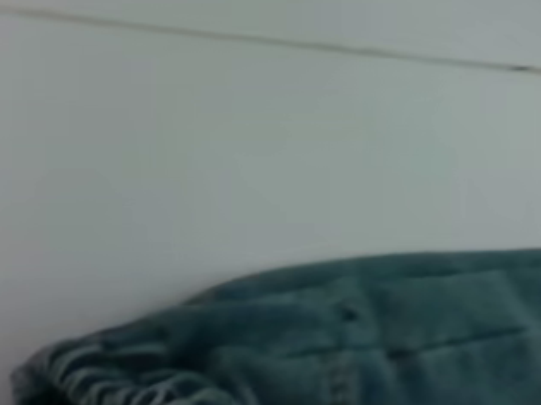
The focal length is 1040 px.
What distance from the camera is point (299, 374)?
1.070 feet

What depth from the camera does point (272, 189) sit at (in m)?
0.40

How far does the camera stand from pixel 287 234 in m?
0.39

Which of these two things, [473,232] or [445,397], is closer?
[445,397]

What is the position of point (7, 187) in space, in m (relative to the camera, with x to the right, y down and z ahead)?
(-0.085, -0.005, 0.337)

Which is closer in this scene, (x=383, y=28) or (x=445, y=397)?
(x=445, y=397)

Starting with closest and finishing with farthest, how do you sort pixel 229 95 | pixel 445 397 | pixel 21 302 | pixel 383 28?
1. pixel 21 302
2. pixel 445 397
3. pixel 229 95
4. pixel 383 28

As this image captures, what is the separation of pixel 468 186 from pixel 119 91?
0.554 ft

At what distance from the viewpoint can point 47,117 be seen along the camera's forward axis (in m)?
0.37

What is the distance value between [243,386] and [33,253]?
78mm

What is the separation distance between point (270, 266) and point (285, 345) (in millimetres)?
48

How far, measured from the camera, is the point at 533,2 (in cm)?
65.0

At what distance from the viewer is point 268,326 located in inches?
13.11

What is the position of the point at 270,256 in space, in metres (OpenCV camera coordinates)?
(0.000, 0.019, 0.378)

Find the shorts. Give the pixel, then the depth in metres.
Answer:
(455, 400), 0.363 metres

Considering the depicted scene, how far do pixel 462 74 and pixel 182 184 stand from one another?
21.6 centimetres

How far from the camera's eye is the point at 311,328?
344 millimetres

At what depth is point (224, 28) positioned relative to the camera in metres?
0.46
